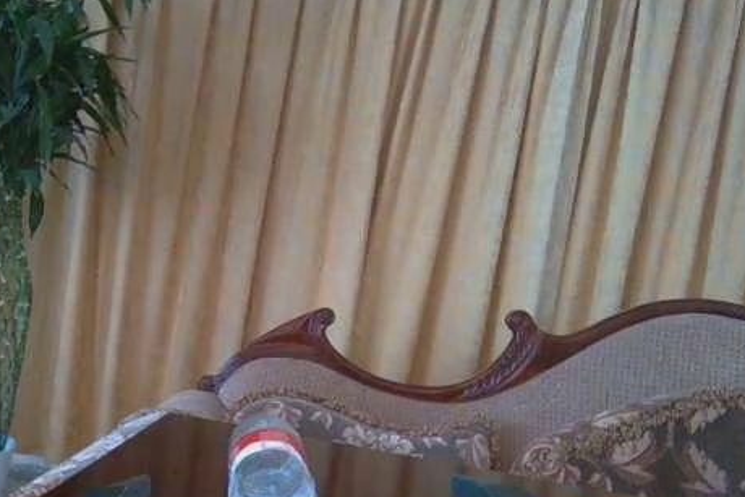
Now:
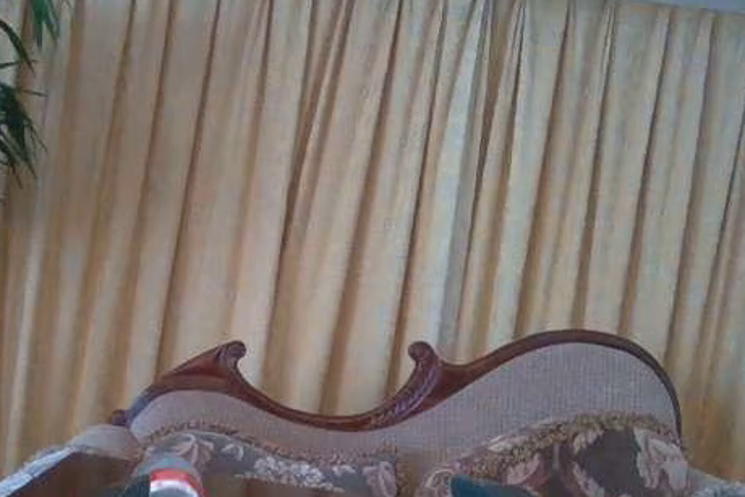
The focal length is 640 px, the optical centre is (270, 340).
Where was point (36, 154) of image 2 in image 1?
[127, 122]
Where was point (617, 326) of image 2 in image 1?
[744, 294]
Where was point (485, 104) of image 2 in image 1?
[596, 53]
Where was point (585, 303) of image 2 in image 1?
[706, 270]
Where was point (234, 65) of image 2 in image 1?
[324, 23]
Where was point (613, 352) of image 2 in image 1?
[738, 323]
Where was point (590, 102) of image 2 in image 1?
[721, 45]
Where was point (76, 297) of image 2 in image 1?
[166, 263]
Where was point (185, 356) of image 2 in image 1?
[272, 324]
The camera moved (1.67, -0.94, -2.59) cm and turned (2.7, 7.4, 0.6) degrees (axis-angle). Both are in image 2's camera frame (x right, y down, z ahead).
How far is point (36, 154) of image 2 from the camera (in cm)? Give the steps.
Match in image 1: (127, 122)
Lens distortion: small
Without the rotation = (127, 122) rotated by (-2.7, -7.4, -0.6) degrees = (38, 150)
Parallax in y = 150 − 154 = -4 px, too small to triangulate
Estimated depth ≈ 239.5 cm
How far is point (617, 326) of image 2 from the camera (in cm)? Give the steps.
Match in image 1: (744, 294)
Lens distortion: small
Without the rotation = (744, 294) rotated by (-2.7, -7.4, -0.6) degrees = (625, 323)
Parallax in x = 625 − 617 = 8 px, too small to triangulate
Estimated depth ≈ 240.5 cm
